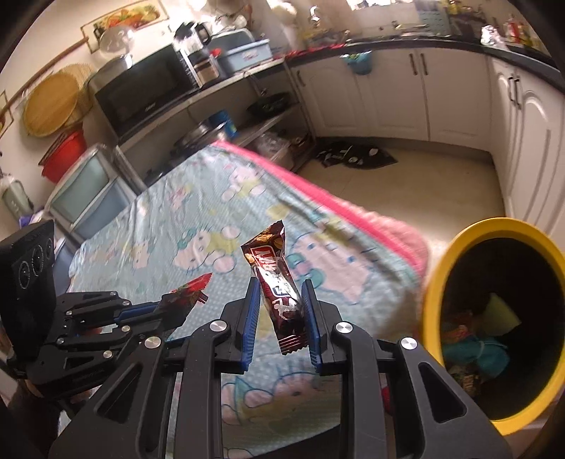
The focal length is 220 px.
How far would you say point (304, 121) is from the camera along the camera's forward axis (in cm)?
144.5

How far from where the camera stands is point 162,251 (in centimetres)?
34.4

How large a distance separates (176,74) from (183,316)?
3.056 ft

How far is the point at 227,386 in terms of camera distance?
0.497ft

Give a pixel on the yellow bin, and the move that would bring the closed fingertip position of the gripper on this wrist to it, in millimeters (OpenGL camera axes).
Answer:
[436, 282], offset (164, -17, -54)

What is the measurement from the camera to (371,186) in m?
1.104

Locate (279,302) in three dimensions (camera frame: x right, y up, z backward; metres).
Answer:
(-0.001, -0.038, -0.114)

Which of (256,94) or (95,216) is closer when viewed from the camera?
(95,216)

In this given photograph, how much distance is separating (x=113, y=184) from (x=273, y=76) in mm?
1269

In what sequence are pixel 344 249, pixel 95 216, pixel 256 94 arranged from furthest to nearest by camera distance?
1. pixel 256 94
2. pixel 95 216
3. pixel 344 249

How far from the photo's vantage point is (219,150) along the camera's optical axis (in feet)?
2.024

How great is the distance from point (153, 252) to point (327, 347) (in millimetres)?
383

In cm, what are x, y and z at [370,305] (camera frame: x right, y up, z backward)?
(7.4, -6.0, -16.0)

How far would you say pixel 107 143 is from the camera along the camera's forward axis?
0.637 m

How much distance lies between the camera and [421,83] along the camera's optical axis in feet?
2.547

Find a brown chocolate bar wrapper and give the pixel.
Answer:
(273, 278)

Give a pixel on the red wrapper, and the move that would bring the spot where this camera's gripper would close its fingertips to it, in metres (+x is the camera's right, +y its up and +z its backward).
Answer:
(188,289), offset (-0.070, -0.006, -0.019)

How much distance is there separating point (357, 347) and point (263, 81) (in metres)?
1.754

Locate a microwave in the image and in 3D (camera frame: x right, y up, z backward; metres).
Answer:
[141, 88], at (-0.565, 0.581, -0.591)

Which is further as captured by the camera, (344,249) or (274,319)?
(344,249)

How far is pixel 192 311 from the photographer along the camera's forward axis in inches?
9.00

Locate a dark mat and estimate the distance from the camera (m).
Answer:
(353,157), 1.319 m
